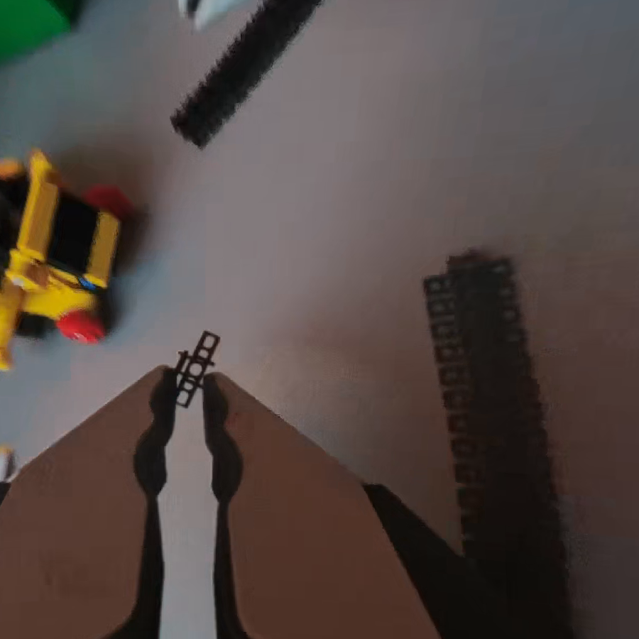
<question>Depth difference? the point at (153, 86) vs. the point at (586, 257).</question>
<answer>7.6 cm</answer>
<question>Estimate the camera's range to the point at (368, 147).</question>
<answer>19.8 cm</answer>
<question>How far does the camera sit from the point at (613, 26)?</question>
<answer>18.7 cm</answer>
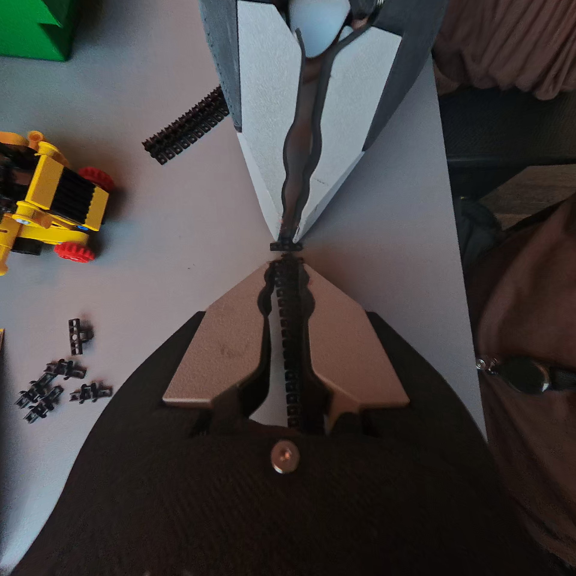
<question>Depth difference? the point at (149, 32) vs. the point at (451, 367).</question>
<answer>3.3 cm</answer>
<question>Estimate the camera's range to the point at (412, 259).</question>
<answer>16.8 cm</answer>
<question>How far does the camera sit from the point at (52, 75)?</question>
<answer>17.5 cm</answer>
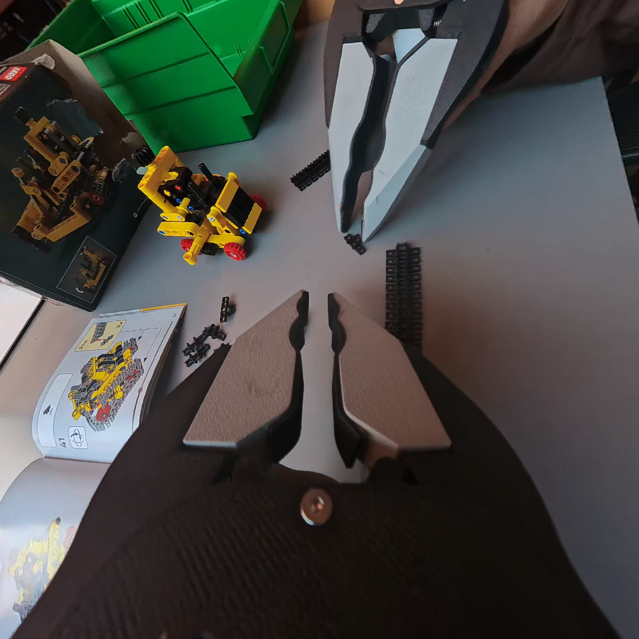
<question>Depth difference? the point at (310, 150) vs. the point at (520, 168).</question>
<answer>7.3 cm</answer>
<question>Estimate the camera's range to the point at (323, 298).</question>
<answer>18.6 cm</answer>
<question>How far does the camera sit from the point at (292, 289)?</question>
<answer>19.7 cm</answer>
